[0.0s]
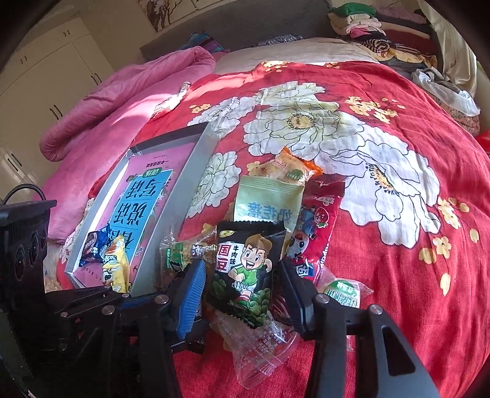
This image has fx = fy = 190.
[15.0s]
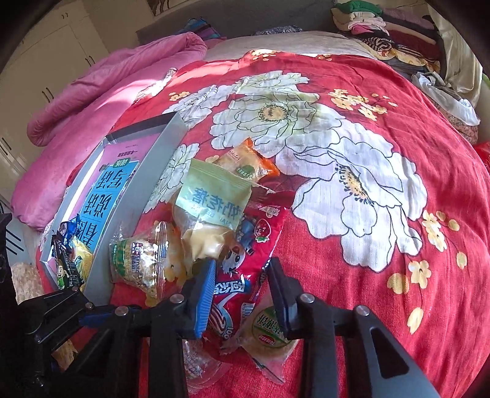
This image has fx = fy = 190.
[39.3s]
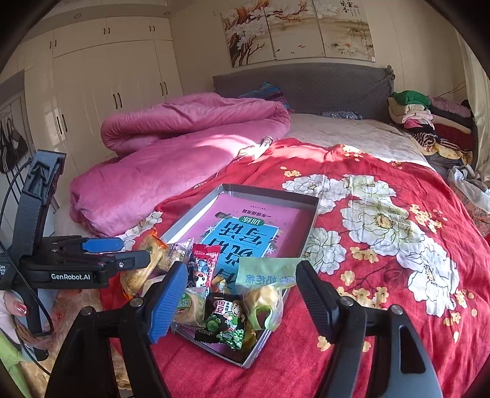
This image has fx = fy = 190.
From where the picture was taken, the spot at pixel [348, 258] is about 244 mm away.
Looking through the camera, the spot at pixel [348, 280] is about 214 mm away.
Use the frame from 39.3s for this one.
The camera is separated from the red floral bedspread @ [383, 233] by 262 mm.
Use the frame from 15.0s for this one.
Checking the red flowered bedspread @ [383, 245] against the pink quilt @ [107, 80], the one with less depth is the red flowered bedspread.
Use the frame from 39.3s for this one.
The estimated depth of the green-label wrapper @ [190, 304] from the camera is 174 mm.
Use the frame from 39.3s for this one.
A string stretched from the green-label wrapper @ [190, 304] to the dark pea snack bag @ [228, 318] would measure 42 mm.
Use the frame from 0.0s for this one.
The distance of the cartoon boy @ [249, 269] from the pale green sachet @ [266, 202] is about 54 mm.
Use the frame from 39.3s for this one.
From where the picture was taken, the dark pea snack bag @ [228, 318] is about 169 mm away.
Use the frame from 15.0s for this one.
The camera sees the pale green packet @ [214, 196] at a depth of 135 mm.
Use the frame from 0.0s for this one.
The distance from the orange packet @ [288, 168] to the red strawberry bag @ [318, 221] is 67 mm.
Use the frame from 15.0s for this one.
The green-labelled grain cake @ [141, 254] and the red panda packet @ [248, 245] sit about 94 mm from each other.
